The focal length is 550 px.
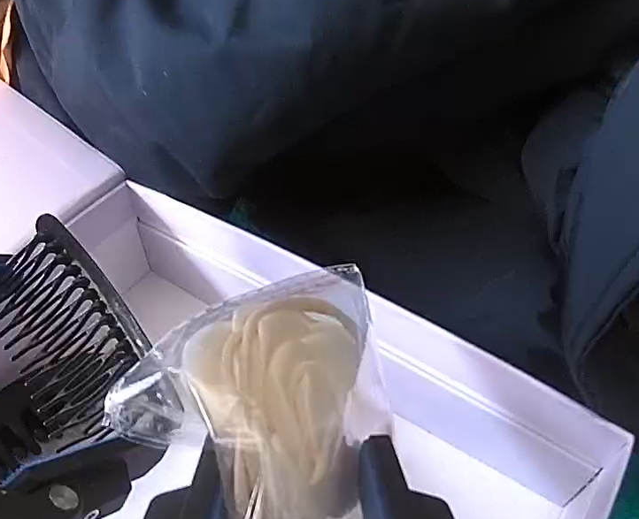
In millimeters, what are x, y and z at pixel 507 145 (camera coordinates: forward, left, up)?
(188, -69, 42)

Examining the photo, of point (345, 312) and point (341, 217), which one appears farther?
point (341, 217)

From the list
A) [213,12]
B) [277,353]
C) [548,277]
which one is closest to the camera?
[277,353]

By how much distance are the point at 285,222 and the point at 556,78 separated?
0.110 meters

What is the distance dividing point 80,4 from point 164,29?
0.162 ft

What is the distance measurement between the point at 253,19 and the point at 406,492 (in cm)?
12.6

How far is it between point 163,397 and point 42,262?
0.084 m

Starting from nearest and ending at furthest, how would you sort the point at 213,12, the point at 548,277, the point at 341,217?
the point at 213,12, the point at 548,277, the point at 341,217

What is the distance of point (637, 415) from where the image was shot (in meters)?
0.146

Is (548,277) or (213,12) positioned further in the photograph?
(548,277)

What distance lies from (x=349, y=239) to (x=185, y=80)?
3.21 inches

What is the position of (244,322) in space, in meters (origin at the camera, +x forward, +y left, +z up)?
(0.121, 0.017, -0.014)

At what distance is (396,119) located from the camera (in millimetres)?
183

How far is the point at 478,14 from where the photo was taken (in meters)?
0.137

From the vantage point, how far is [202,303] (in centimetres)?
24.6

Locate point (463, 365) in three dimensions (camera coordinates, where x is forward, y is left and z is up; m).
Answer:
(0.164, -0.045, -0.033)

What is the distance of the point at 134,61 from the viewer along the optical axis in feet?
0.539

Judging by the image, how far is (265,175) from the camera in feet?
0.647

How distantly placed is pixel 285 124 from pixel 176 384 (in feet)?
0.270

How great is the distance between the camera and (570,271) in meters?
0.144

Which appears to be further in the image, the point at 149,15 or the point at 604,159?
the point at 149,15

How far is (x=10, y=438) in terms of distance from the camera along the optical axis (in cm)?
18.1

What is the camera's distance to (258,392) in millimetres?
110
